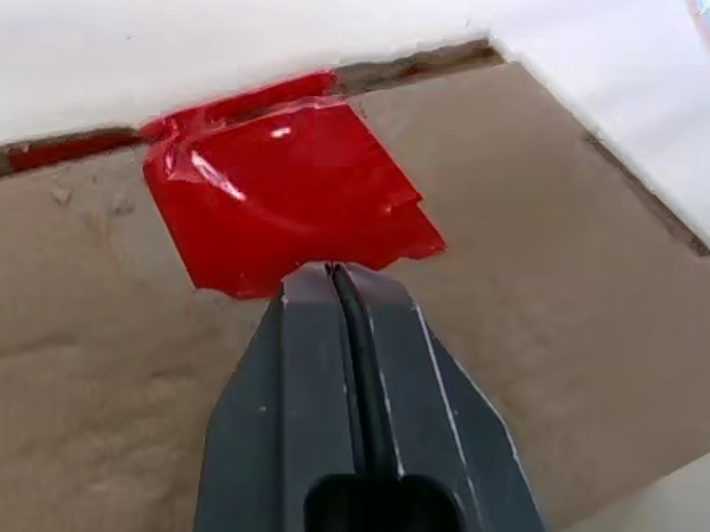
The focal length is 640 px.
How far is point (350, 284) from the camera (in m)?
0.09
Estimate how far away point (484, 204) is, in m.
0.12
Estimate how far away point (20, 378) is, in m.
0.09
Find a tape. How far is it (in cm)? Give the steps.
Position in the image: (284, 191)
Endpoints: (165, 222), (393, 159)
Size in the image = sqrt((393 - 165)**2 + (222 - 159)**2) = 237 px
Physical size ~ 4.7 cm
Distance from the camera = focal length * physical size / size in the image = 640 * 4.7 / 237 = 12.7 cm
